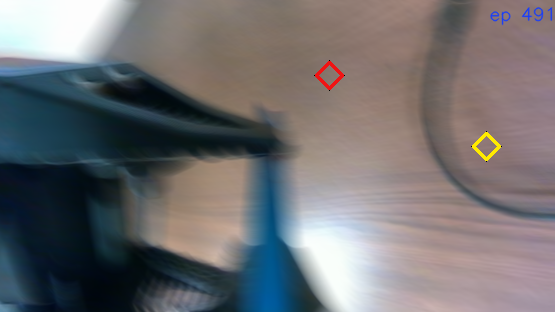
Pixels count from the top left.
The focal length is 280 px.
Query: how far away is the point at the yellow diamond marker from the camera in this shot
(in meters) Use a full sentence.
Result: The distance between the lens and the point at the yellow diamond marker is 0.186 metres.
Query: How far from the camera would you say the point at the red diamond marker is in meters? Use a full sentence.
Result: From the viewpoint of this photo, the point at the red diamond marker is 0.262 metres away.
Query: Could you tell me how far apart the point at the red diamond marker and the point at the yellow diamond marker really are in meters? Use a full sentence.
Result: The distance separating the point at the red diamond marker and the point at the yellow diamond marker is roughly 0.136 metres.
